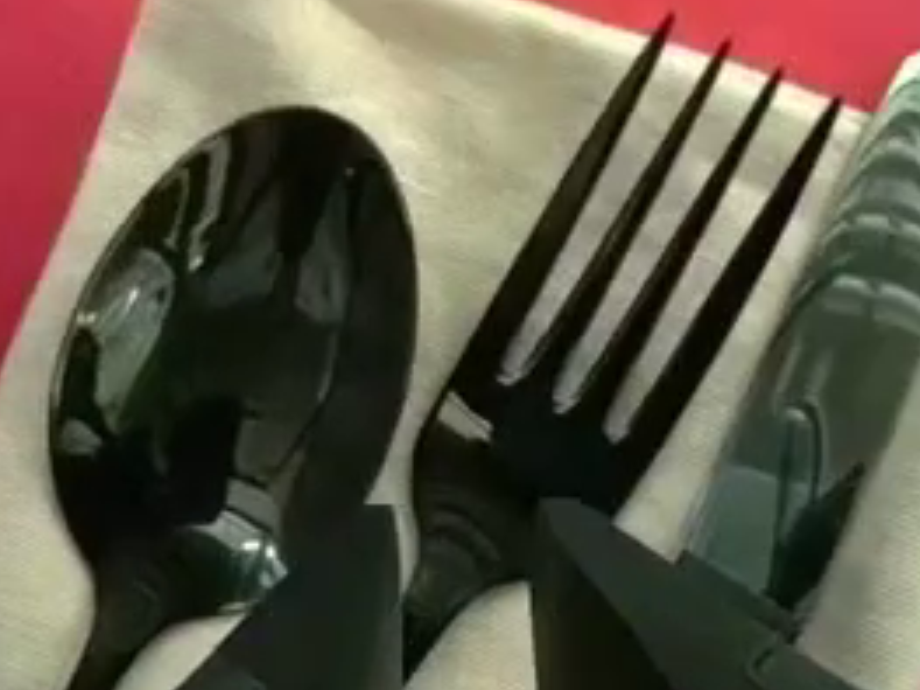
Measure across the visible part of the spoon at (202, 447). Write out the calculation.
Actual size ≈ 4.1 cm
Opposite edges: (52, 440), (384, 456)
Size in pixels = √((384 − 52)² + (456 − 440)²) = 332 px
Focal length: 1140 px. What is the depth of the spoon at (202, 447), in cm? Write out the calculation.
Distance = focal length × actual size / size in pixels = 1140 × 4.1 / 332 = 14.1 cm
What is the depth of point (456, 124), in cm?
14.2
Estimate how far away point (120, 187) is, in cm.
14.9
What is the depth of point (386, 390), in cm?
13.1
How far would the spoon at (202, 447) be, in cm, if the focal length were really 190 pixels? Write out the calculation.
Distance = focal length × actual size / size in pixels = 190 × 4.1 / 332 = 2.3 cm
